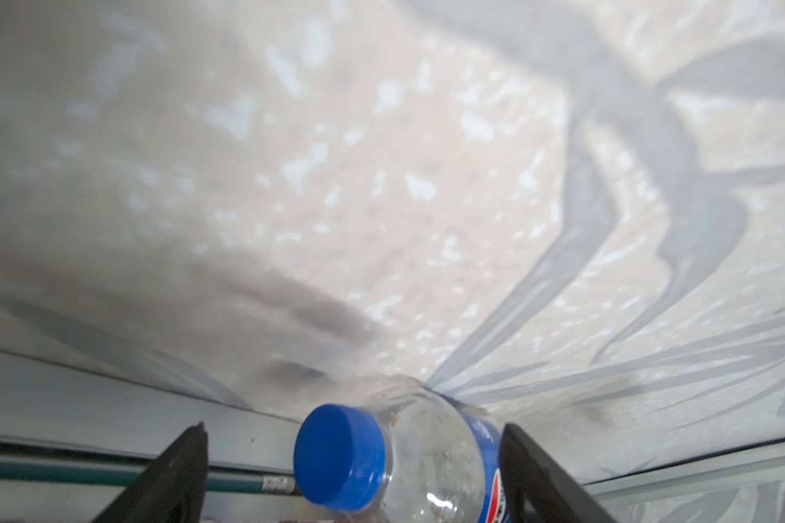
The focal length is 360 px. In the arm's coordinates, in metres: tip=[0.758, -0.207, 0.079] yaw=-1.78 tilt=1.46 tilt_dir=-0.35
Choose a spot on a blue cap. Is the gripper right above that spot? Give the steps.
Blue cap: pixel (341, 441)
Going straight down, the gripper lands at: (214, 505)
Gap right in the picture ≈ 0.014 m
Gap up in the picture ≈ 0.012 m
Picture right, in the arm's axes = (cos(yaw), sin(yaw)) = (cos(-1.78), sin(-1.78)) = (-0.208, -0.978)
Picture up, in the arm's axes = (-sin(yaw), cos(yaw)) = (0.978, -0.208)
Move = gap right × picture right + gap up × picture up = 0.014 × (-0.208, -0.978) + 0.012 × (0.978, -0.208) = (0.009, -0.016) m
Target = tip + move = (0.758, -0.207) + (0.009, -0.016) = (0.767, -0.223) m
Length of the move = √(0.009² + (-0.016)²) = 0.018 m
Lined up (within 0.02 m)? 0.018 < 0.02, so yes
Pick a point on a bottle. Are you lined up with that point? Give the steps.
Bottle: pixel (398, 461)
Going straight down, the gripper lands at: (214, 505)
Gap right in the picture ≈ 0.036 m
Gap up in the picture ≈ 0.012 m
Picture right, in the arm's axes = (cos(yaw), sin(yaw)) = (cos(-1.78), sin(-1.78)) = (-0.208, -0.978)
Picture up, in the arm's axes = (-sin(yaw), cos(yaw)) = (0.978, -0.208)
Move = gap right × picture right + gap up × picture up = 0.036 × (-0.208, -0.978) + 0.012 × (0.978, -0.208) = (0.004, -0.038) m
Target = tip + move = (0.758, -0.207) + (0.004, -0.038) = (0.762, -0.245) m
Length of the move = √(0.004² + (-0.038)²) = 0.038 m
Lined up (within 0.02 m)? 0.038 ≥ 0.02, so no
